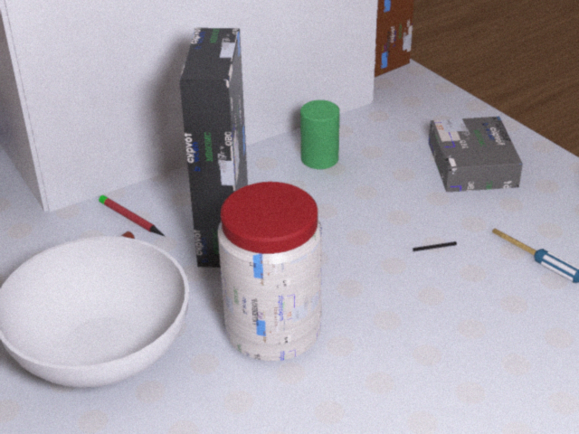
* **farther item, the box @ (213, 131) vs the pen @ (129, 215):** pen
* **the cylinder @ (319, 134) vs the jar @ (270, 270) closest:** jar
* **camera-to-spot at pixel (361, 214) distance (cm):** 90
* **the spot at pixel (251, 137) depth (from camera) (cm):** 99
